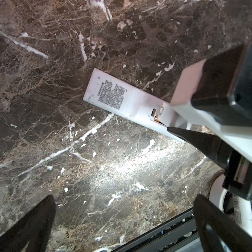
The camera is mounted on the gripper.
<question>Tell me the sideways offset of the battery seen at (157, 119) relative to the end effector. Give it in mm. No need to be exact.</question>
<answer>right: 51 millimeters</answer>
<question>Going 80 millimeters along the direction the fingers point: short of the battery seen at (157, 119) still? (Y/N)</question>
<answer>Y</answer>
